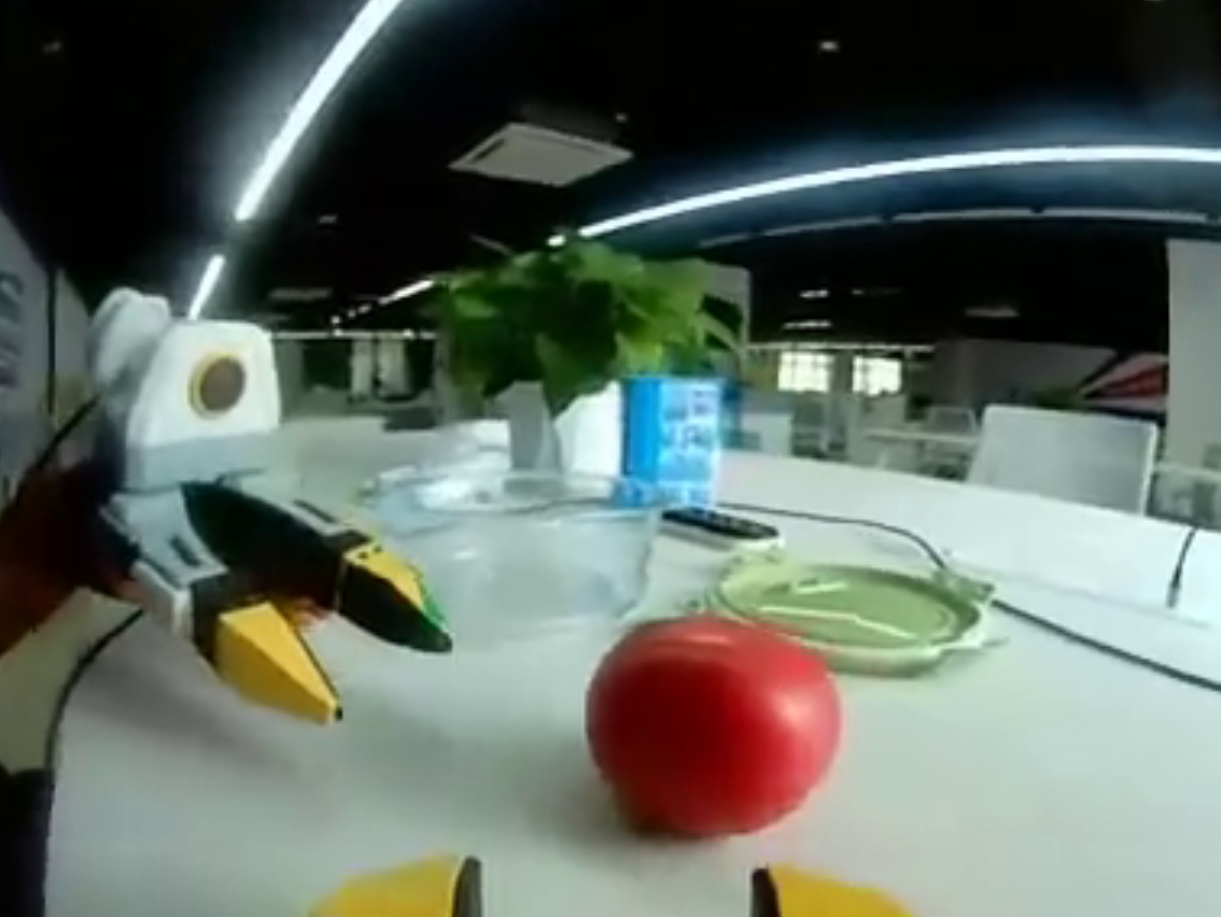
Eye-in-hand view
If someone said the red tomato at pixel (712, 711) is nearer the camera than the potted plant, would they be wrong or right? Right
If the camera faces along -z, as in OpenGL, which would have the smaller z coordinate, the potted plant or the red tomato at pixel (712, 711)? The potted plant
